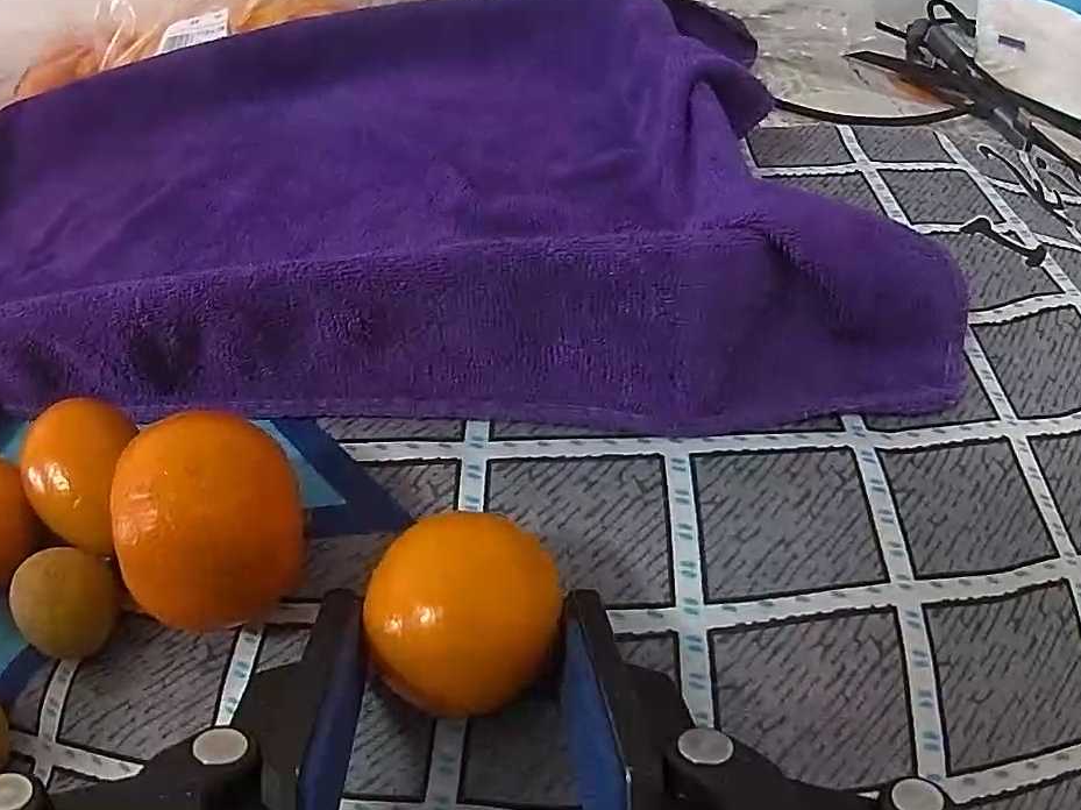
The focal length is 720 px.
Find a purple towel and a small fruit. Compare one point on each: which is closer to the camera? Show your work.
Purple towel: at (476, 203), depth ≈ 20.8 cm
Small fruit: at (462, 602), depth ≈ 10.1 cm
Compare the depths: 10.1 < 20.8
Answer: small fruit
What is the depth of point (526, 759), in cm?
10.9
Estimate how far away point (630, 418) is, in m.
0.150
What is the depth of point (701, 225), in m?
0.142
